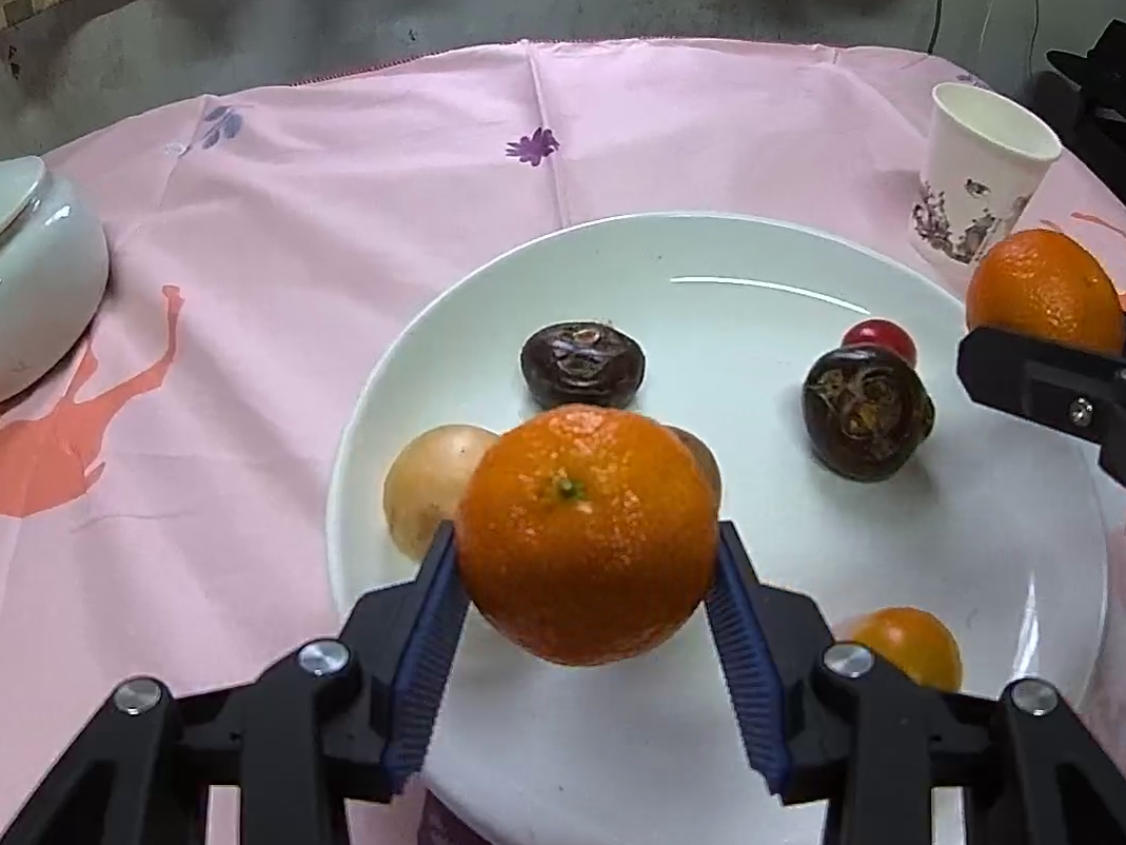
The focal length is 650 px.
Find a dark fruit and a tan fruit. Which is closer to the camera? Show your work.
Dark fruit: at (585, 364), depth ≈ 21.7 cm
Tan fruit: at (432, 488), depth ≈ 17.1 cm
Comparison: 17.1 < 21.7
Answer: tan fruit
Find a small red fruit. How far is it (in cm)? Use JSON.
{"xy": [882, 337], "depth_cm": 22.5}
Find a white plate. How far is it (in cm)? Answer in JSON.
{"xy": [795, 272], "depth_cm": 26.4}
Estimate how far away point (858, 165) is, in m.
0.349
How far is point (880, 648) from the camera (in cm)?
14.0
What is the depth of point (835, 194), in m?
0.329
